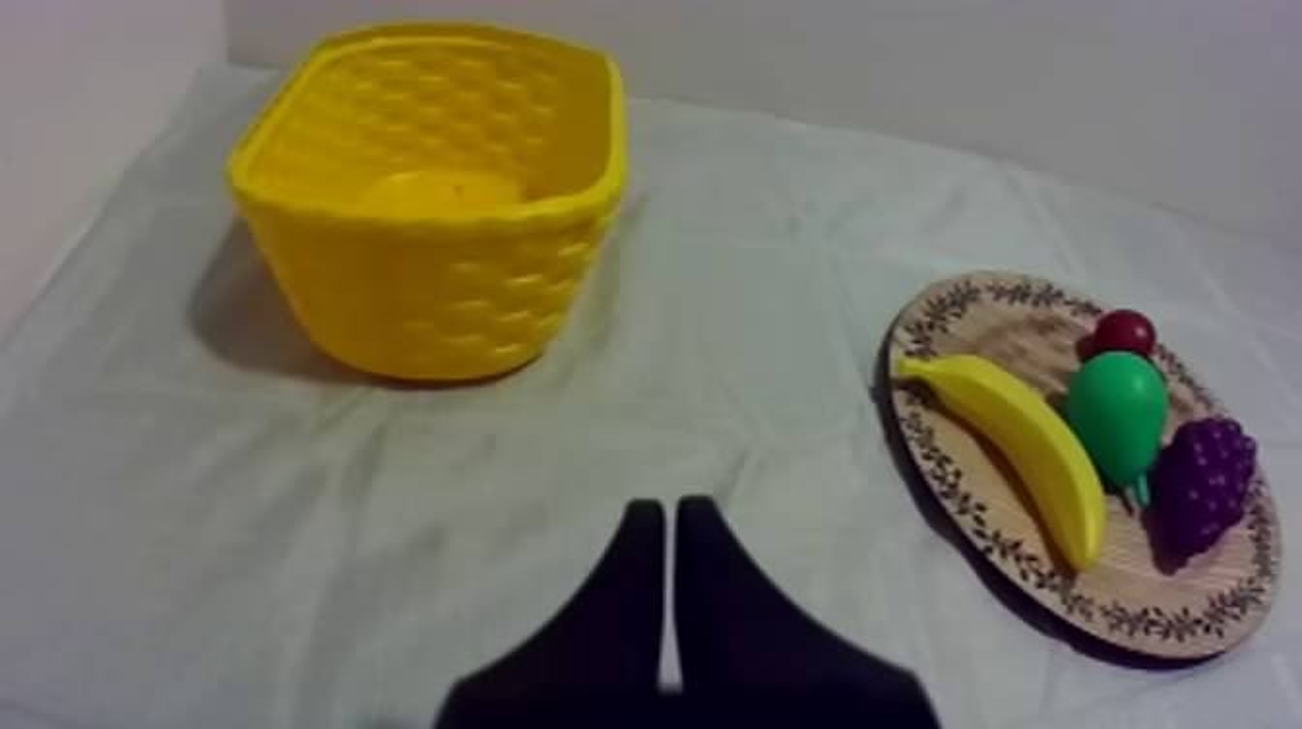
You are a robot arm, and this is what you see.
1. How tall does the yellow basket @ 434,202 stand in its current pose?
11.3 centimetres
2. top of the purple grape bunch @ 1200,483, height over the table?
5.6 centimetres
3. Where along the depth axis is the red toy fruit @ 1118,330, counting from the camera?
46.3 centimetres
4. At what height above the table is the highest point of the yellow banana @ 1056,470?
4.0 centimetres
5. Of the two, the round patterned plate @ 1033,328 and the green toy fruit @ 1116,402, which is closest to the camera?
the green toy fruit
